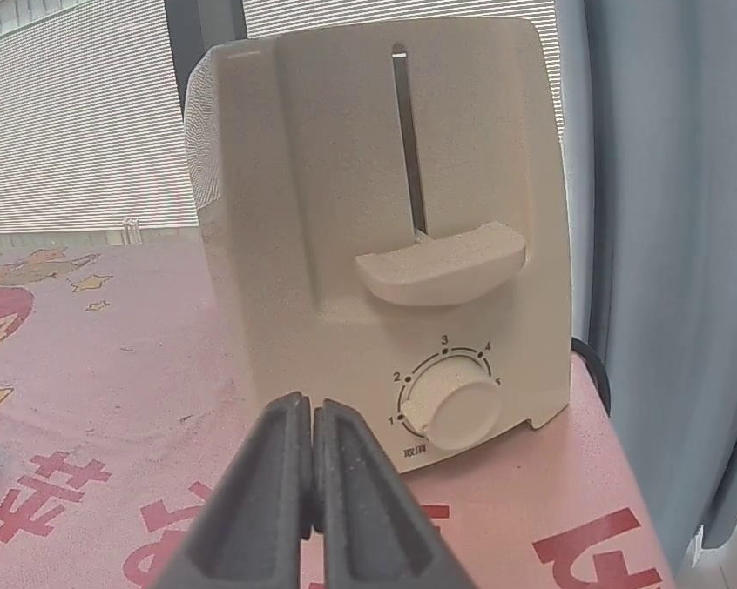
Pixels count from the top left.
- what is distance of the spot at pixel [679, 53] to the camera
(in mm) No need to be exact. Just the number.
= 384
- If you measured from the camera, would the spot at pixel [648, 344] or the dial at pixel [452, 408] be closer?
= dial at pixel [452, 408]
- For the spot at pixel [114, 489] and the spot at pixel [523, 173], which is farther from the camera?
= spot at pixel [114, 489]
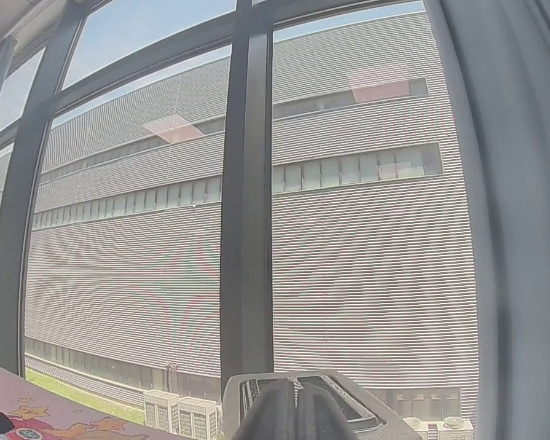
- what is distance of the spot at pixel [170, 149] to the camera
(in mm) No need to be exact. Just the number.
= 1135
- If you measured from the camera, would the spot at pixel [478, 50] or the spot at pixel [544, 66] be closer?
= spot at pixel [544, 66]
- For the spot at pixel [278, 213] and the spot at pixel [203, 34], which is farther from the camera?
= spot at pixel [203, 34]
